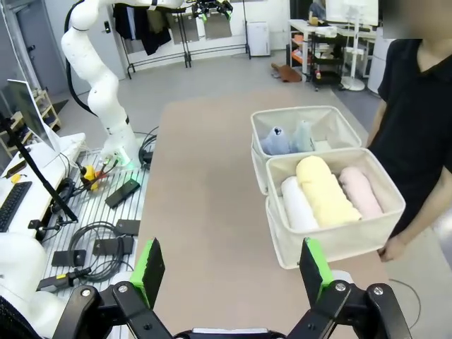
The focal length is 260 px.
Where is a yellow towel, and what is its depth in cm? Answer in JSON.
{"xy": [332, 207], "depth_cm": 47.5}
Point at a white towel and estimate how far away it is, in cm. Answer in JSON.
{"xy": [299, 211], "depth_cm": 55.8}
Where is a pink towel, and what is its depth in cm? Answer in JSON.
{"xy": [357, 186], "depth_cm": 58.7}
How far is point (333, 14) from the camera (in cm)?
251.0
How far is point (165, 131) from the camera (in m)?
1.00
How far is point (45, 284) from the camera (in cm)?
64.6
